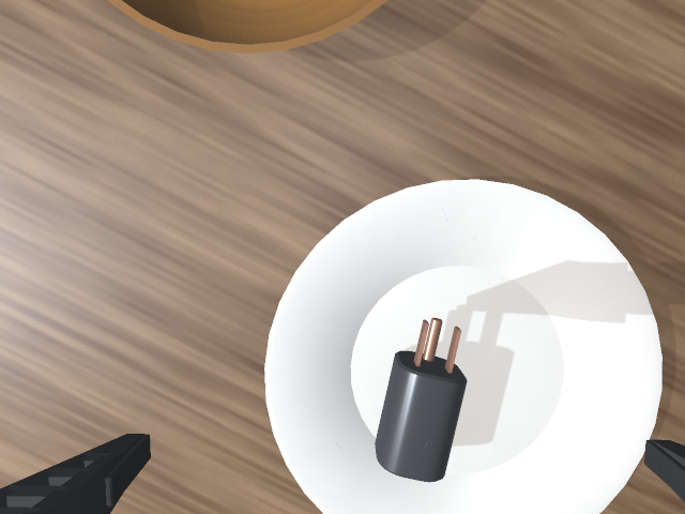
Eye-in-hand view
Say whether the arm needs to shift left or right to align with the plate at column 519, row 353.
Right, no doubt.
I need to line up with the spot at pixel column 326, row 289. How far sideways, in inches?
Just about 0.8 inches left.
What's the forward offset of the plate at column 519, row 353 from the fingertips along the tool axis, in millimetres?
Around 110 millimetres forward.
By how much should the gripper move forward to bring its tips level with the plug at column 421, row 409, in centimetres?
Approx. 7.5 centimetres.
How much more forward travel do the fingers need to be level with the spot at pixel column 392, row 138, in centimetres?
Around 11.6 centimetres to go.
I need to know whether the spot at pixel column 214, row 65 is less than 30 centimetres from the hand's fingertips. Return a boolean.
True
